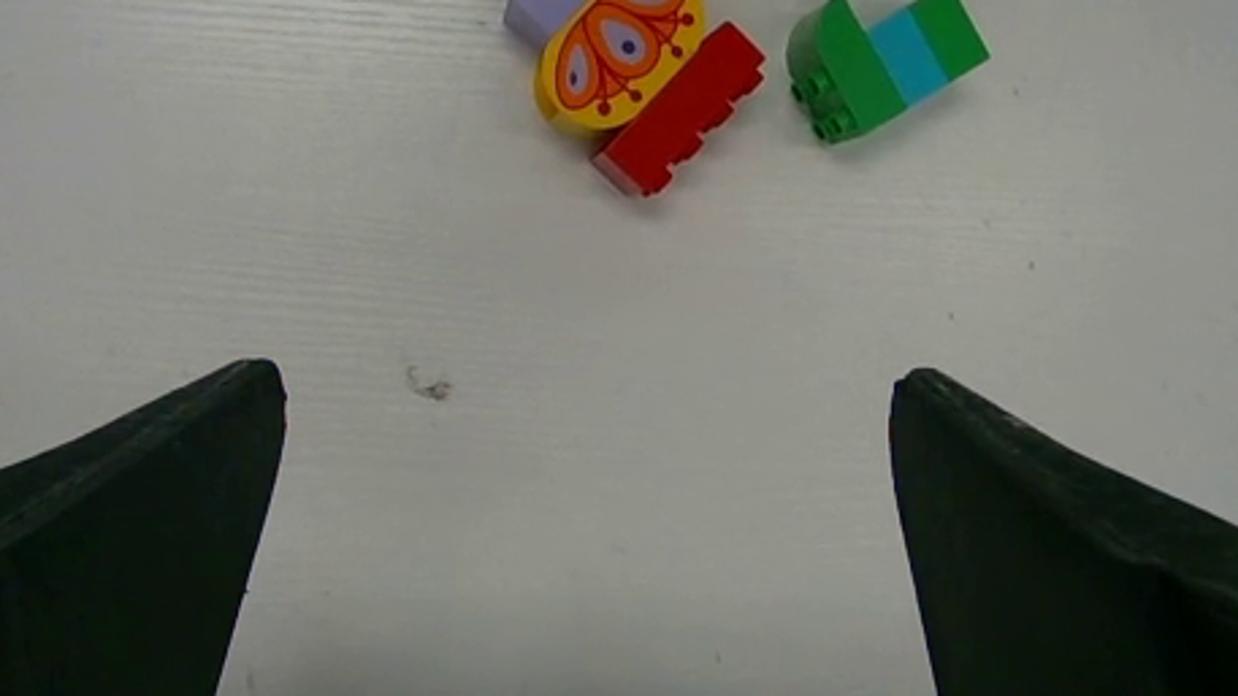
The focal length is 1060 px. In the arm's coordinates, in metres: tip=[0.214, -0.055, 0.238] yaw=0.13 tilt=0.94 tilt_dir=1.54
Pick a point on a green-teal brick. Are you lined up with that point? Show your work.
Green-teal brick: pixel (887, 60)
Going straight down, the gripper lands at: (470, 336)
Gap right in the picture ≈ 0.142 m
Gap up in the picture ≈ 0.096 m
Picture right, in the arm's axes = (cos(yaw), sin(yaw)) = (cos(0.13), sin(0.13)) = (0.992, 0.130)
Picture up, in the arm's axes = (-sin(yaw), cos(yaw)) = (-0.130, 0.992)
Move = gap right · picture right + gap up · picture up = 0.142 · (0.992, 0.130) + 0.096 · (-0.130, 0.992) = (0.128, 0.114) m
Goal = tip + move = (0.214, -0.055) + (0.128, 0.114) = (0.342, 0.059) m
Length of the move = √(0.128² + 0.114²) = 0.171 m
Lined up (within 0.02 m)? 0.171 ≥ 0.02, so no
